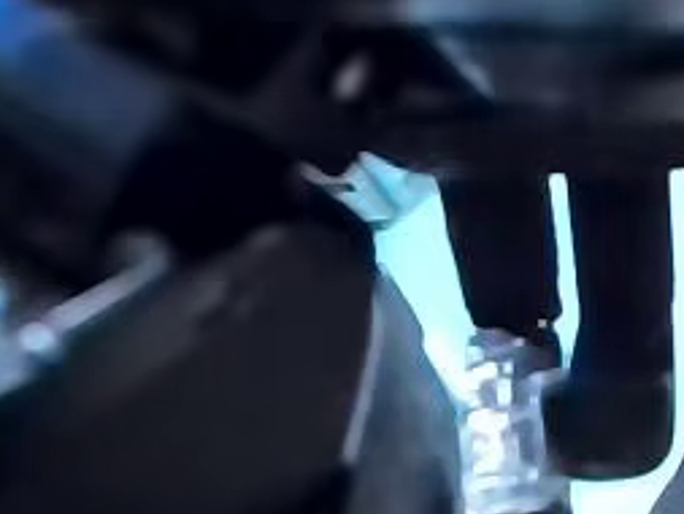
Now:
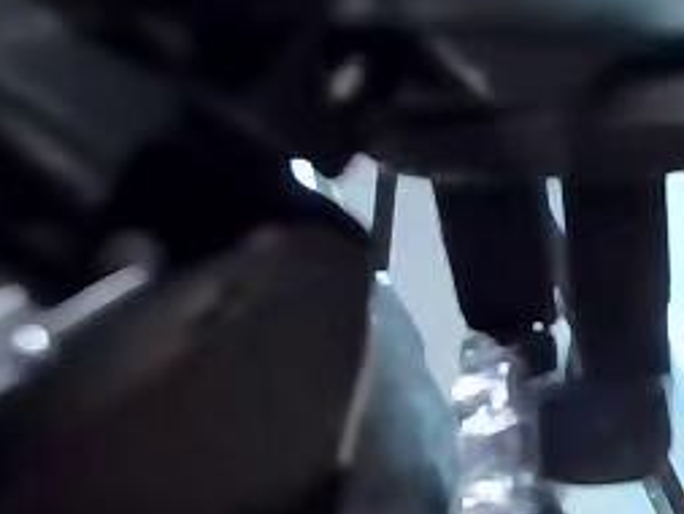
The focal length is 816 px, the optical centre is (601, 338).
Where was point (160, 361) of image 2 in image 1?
on the gripper
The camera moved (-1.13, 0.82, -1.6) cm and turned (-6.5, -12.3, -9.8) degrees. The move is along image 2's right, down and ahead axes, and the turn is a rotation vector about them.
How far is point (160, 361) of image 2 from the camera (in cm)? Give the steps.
Match in image 1: it moves with the camera, so can't triangulate
Depth ≈ 5.5 cm
